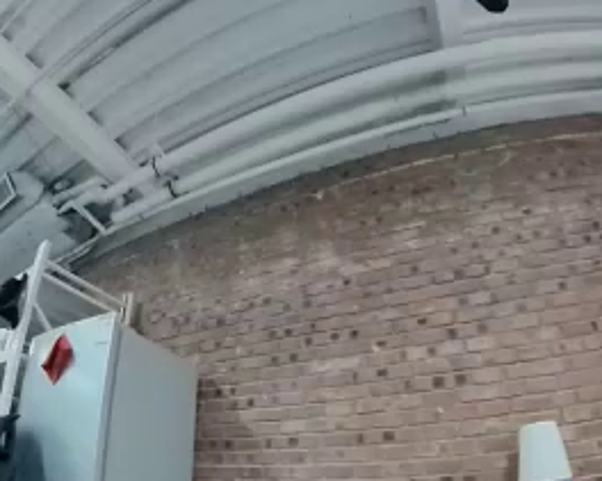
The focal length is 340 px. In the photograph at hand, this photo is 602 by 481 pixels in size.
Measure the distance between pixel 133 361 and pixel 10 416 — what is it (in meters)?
0.452

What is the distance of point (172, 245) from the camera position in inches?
79.88

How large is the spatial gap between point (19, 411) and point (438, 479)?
1550 millimetres

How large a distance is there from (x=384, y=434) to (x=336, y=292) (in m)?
0.617

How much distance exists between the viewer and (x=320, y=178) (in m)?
1.930

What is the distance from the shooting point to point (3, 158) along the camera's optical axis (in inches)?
74.39

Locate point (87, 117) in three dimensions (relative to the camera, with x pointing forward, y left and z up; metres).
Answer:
(1.820, 1.164, 0.786)

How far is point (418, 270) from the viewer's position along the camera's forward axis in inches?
56.59

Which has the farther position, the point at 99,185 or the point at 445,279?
the point at 99,185

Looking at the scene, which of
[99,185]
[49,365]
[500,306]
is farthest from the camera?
[99,185]

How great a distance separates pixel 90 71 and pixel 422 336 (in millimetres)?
2066

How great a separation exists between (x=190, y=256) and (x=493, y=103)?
1736mm

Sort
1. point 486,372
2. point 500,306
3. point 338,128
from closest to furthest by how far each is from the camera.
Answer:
point 486,372 < point 500,306 < point 338,128

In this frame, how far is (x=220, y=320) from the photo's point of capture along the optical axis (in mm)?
1586

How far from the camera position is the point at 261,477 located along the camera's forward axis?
1.082 m

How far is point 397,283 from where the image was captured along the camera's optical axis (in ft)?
4.684

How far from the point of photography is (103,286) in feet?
6.748

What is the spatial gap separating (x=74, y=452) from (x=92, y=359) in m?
0.308

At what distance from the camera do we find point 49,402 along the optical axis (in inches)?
34.28

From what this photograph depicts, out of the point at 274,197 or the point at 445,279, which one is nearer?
the point at 445,279

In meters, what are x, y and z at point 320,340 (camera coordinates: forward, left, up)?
(1.371, -0.087, -0.398)

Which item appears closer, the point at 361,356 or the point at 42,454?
the point at 42,454

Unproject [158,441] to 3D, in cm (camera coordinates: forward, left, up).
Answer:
(98.5, 49.2, -68.4)
